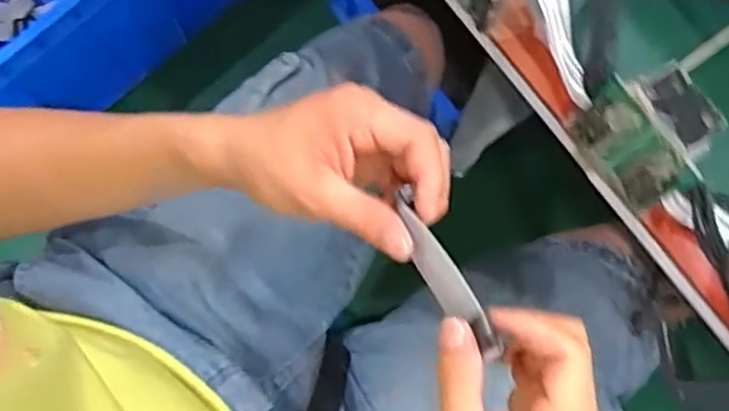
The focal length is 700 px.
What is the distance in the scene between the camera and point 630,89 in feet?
1.141

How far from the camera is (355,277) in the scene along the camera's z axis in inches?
25.67

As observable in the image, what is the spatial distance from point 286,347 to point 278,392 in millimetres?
34

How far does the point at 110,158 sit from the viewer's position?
1.397 ft

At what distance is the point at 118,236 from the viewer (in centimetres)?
51.9

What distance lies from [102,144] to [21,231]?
100 mm

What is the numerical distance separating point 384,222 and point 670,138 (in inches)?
5.77

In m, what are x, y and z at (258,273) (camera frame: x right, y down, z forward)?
(-0.083, 0.052, 0.543)

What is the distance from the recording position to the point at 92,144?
0.425 meters

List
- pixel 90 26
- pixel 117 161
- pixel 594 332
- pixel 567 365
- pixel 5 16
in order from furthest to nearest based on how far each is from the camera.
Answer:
pixel 5 16, pixel 90 26, pixel 594 332, pixel 117 161, pixel 567 365

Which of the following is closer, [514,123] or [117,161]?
[117,161]

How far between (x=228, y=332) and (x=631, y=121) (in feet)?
1.044

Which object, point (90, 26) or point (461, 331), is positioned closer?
point (461, 331)

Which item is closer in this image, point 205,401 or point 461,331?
point 461,331

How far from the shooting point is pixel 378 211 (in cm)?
36.8

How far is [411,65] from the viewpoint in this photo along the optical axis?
0.656 meters

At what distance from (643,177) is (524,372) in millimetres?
122

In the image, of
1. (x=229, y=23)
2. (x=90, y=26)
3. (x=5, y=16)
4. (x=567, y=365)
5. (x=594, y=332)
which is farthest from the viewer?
(x=229, y=23)

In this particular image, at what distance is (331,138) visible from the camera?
364 millimetres

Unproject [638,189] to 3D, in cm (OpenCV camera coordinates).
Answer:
(14.9, -0.9, 37.9)

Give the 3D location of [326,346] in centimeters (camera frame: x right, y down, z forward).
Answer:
(-3.0, 10.9, 54.3)

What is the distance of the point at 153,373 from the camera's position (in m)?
0.418

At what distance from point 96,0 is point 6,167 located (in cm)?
62.7
